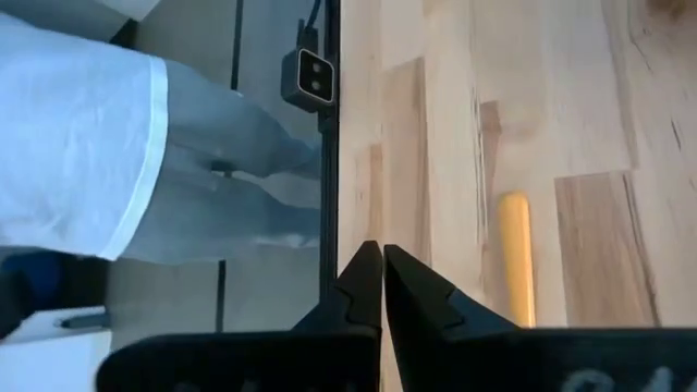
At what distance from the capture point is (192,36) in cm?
241.4

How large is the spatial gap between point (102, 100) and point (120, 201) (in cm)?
15.1

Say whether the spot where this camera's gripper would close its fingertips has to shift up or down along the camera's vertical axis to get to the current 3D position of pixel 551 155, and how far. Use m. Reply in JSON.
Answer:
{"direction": "up", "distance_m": 0.045}

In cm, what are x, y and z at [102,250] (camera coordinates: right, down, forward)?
(-40.1, 8.8, 55.5)

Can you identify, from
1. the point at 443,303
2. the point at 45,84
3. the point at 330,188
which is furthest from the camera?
the point at 45,84

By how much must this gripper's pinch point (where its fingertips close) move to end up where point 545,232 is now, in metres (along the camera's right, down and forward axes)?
(0.110, 0.005, 0.114)

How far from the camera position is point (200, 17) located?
2378 millimetres

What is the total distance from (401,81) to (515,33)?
0.095 metres

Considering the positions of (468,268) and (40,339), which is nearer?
(468,268)

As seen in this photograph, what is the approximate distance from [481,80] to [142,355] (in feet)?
0.901

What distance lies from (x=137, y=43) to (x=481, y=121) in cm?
368.5

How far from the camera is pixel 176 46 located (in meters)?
2.554

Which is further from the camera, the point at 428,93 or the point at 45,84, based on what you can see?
the point at 45,84

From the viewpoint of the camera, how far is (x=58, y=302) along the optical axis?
2348 mm

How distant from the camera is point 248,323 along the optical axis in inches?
60.82

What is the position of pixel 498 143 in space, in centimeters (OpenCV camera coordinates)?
(10.1, -3.7, 24.8)

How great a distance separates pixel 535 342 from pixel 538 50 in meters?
0.257

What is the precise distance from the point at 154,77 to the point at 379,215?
1.575ft

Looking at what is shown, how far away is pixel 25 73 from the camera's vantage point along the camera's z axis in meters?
0.461

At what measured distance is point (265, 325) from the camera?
1.481 metres

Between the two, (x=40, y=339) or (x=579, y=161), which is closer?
(x=579, y=161)

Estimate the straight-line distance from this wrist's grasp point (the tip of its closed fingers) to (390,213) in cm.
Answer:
18.8

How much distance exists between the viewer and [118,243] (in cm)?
55.7

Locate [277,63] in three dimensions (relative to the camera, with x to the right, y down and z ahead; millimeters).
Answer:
(-396, -671, 1784)

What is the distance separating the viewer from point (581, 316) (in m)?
0.205

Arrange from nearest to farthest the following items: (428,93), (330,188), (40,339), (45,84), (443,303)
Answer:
(443,303)
(428,93)
(330,188)
(45,84)
(40,339)

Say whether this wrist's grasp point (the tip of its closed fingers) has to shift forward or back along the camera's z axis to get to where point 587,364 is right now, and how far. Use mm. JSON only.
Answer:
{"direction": "back", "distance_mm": 73}
